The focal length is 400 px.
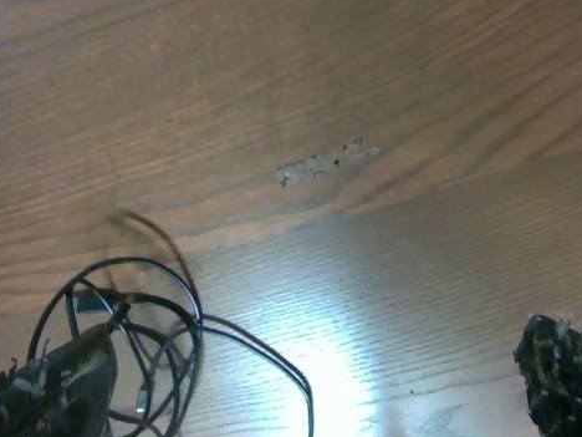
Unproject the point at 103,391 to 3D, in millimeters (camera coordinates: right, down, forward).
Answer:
(-42, 39, 92)

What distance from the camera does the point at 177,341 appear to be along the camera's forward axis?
355 mm

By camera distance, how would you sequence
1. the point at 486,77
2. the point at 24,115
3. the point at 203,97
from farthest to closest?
the point at 24,115, the point at 203,97, the point at 486,77

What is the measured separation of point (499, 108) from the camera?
290mm

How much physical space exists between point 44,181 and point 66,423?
1.041 feet

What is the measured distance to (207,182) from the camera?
1.076 ft

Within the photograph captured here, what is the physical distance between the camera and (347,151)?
0.310 m

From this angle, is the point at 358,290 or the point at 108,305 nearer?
the point at 358,290

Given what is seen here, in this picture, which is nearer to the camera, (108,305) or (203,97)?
(203,97)

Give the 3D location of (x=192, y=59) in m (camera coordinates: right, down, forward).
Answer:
(-0.076, -0.123, 0.313)

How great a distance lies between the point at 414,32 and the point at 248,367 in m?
0.300

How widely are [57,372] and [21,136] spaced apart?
13.21 inches

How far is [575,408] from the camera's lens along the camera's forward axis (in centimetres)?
7.9

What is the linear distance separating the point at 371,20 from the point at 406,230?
0.523ft

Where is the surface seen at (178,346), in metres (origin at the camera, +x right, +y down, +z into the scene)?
(-0.098, 0.112, 0.356)

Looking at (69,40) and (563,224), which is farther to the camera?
(69,40)

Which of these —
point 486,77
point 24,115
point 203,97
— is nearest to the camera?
point 486,77

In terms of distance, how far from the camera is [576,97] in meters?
0.282

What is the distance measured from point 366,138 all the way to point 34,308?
1.069 feet

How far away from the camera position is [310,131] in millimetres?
311

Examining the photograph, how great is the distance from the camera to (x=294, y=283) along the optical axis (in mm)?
333

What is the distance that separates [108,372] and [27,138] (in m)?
0.320

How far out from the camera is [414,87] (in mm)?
296
